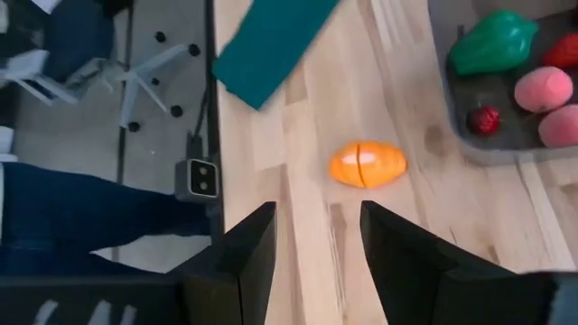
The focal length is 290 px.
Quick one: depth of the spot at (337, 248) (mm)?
286 millimetres
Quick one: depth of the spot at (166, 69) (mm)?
1843 millimetres
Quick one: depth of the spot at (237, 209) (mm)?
351 millimetres
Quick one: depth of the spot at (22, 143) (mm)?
2564 millimetres
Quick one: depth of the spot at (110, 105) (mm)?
2047 millimetres
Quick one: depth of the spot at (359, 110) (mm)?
309 millimetres
